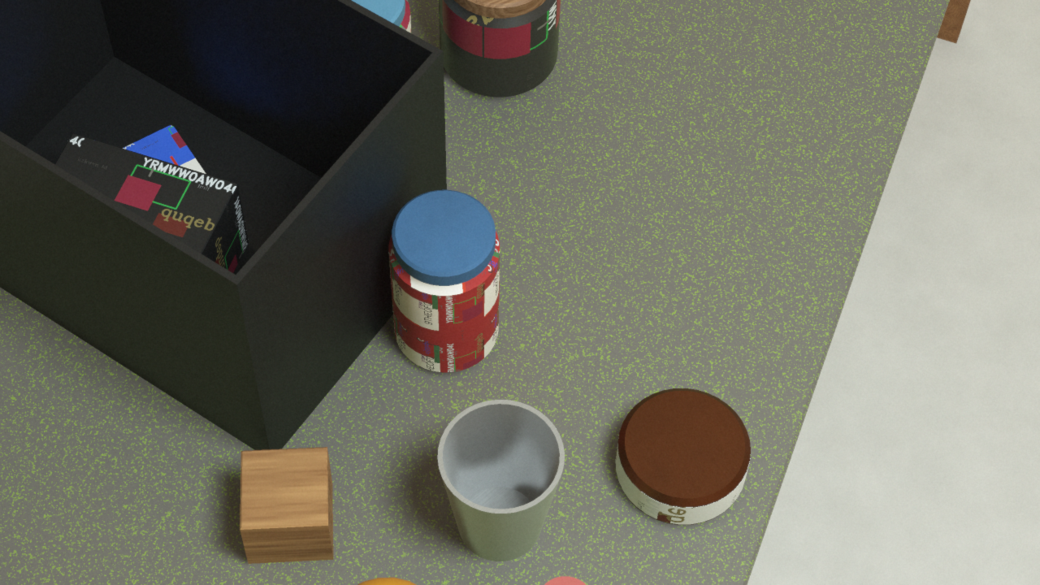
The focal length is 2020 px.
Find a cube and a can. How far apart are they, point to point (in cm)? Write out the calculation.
Cube: at (286, 504), depth ≈ 123.8 cm
Can: at (682, 456), depth ≈ 128.1 cm
Gap across the image ≈ 24.8 cm
Depth gap = 128.1 - 123.8 = 4.3 cm
Straight-line distance = √(gap across the image² + depth gap²) = √(24.8² + 4.3²) = 25.2 cm
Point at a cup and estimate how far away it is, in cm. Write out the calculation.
Location: (500, 475)
Edge pixels: (447, 496), (564, 459)
Apparent size = √((564 - 447)² + (496 - 459)²) = 123 px
Physical size ≈ 7.5 cm
Distance from the camera = focal length · physical size / apparent size = 2020 · 7.5 / 123 = 123.2 cm
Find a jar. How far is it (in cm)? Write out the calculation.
Location: (444, 280)
Edge pixels: (391, 281), (499, 281)
Apparent size = 499 - 391 = 108 px
Physical size ≈ 6.8 cm
Distance from the camera = focal length · physical size / apparent size = 2020 · 6.8 / 108 = 127.2 cm
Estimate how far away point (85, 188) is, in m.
1.157
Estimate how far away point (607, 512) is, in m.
1.299
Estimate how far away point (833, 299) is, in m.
1.384
